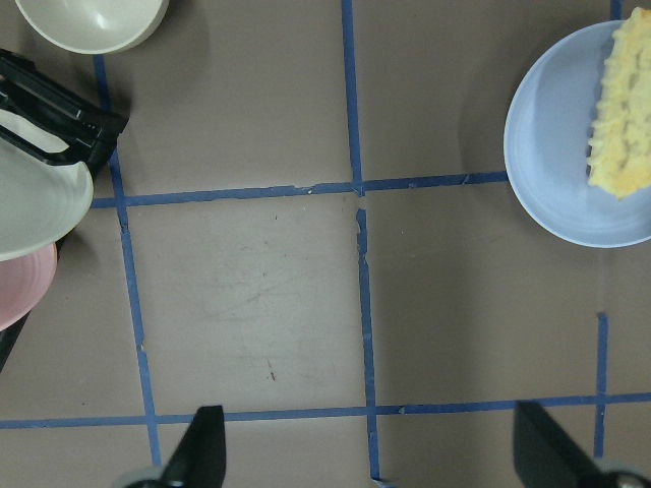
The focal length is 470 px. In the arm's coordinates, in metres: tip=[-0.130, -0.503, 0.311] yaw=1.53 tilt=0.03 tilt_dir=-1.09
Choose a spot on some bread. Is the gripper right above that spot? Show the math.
Bread: at (620, 141)
Where the gripper would land: (352, 261)
Error right in the picture ≈ 0.253 m
Error up in the picture ≈ 0.111 m
Picture right, in the arm's axes = (cos(yaw), sin(yaw)) = (cos(1.53), sin(1.53)) = (0.041, 0.999)
Picture up, in the arm's axes = (-sin(yaw), cos(yaw)) = (-0.999, 0.041)
Move = error right · picture right + error up · picture up = 0.253 · (0.041, 0.999) + 0.111 · (-0.999, 0.041) = (-0.101, 0.257) m
New position = tip + move = (-0.130, -0.503) + (-0.101, 0.257) = (-0.231, -0.246) m
Length of the move = √((-0.101)² + 0.257²) = 0.276 m
Lined up (within 0.02 m)? 0.276 ≥ 0.02, so no
